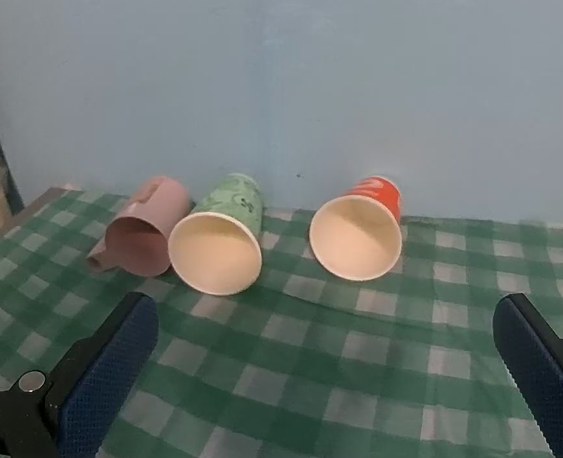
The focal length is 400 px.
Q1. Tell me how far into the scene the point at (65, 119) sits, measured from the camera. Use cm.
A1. 51.5 cm.

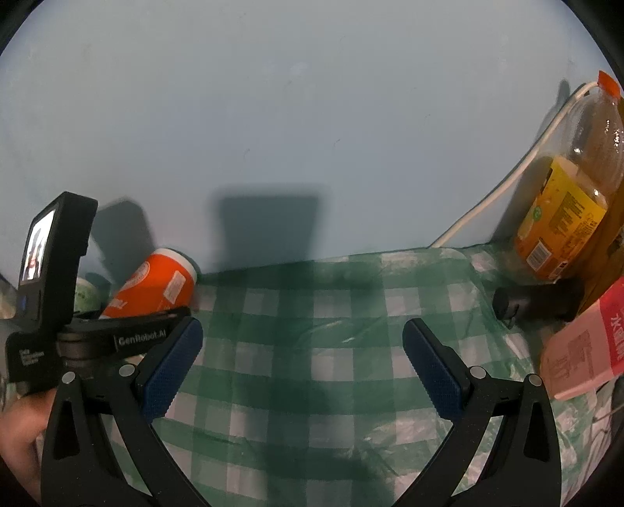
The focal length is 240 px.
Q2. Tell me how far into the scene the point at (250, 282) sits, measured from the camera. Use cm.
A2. 24.6 cm.

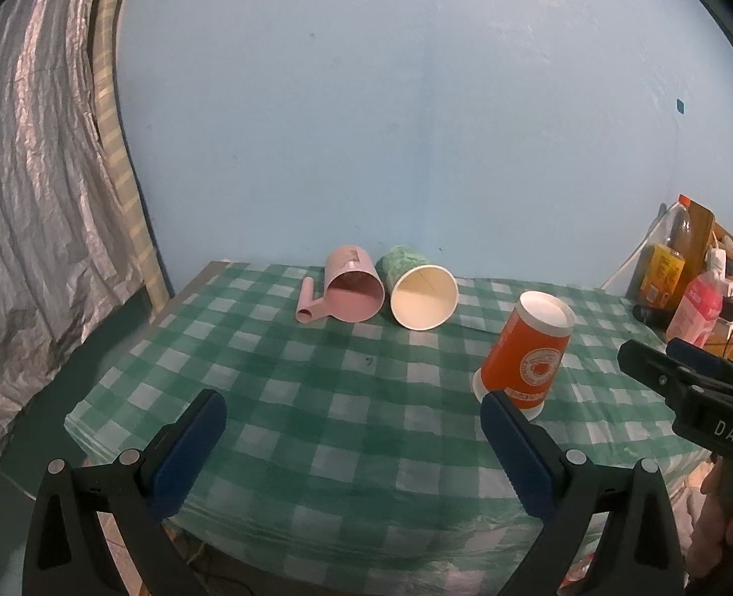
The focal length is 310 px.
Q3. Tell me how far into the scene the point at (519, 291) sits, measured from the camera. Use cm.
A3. 49.2 cm.

